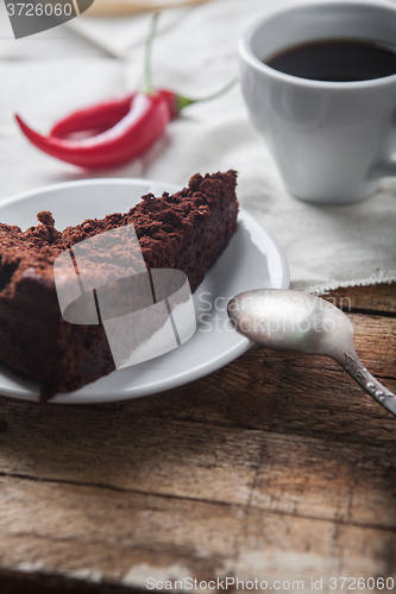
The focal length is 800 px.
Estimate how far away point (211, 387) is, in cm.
25.6
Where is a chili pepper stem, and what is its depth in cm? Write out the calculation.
Position in the image: (148, 56)
Edges: (146, 94), (155, 12)
Span in pixels = sqrt((155 - 146)^2 + (94 - 12)^2) = 82 px
Physical span ≈ 3.7 cm
Distance = focal length * physical span / span in pixels = 800 * 3.7 / 82 = 36.1 cm
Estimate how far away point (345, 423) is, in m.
0.248
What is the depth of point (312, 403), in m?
0.253
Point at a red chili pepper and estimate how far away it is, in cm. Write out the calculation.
Position in the image: (113, 124)
Edges: (46, 152), (232, 83)
Span in pixels = sqrt((232 - 46)^2 + (152 - 83)^2) = 198 px
Physical span ≈ 8.4 cm
Distance = focal length * physical span / span in pixels = 800 * 8.4 / 198 = 33.9 cm
